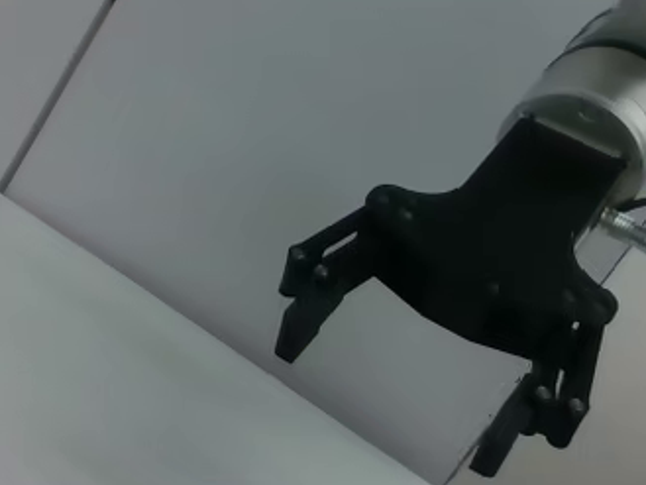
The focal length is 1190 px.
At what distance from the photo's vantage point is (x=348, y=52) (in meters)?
0.78

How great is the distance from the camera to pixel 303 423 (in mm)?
777

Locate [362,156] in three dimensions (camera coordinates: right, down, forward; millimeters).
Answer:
(25, -56, 790)

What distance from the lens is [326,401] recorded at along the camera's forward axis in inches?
32.65

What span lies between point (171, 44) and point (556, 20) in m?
0.24

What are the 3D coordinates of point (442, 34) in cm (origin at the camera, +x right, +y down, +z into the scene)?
(7.4, -13.0, 77.0)

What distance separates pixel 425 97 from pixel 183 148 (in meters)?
0.16

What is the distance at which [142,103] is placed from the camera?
801 millimetres

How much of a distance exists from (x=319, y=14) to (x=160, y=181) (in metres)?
0.15

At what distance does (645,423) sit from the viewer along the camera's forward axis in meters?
2.62

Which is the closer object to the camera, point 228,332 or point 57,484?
point 57,484

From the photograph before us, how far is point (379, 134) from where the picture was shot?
78.6cm

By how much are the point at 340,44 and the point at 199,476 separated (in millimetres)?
307

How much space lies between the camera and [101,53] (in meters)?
0.80

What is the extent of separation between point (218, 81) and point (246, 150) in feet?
0.16

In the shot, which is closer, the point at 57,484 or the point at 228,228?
the point at 57,484

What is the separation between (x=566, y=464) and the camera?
268.7 cm

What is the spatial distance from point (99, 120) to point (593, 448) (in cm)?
206.5

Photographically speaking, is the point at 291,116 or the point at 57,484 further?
the point at 291,116

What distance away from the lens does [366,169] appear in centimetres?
79.2

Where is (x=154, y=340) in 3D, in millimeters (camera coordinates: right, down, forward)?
(-106, 62, 745)
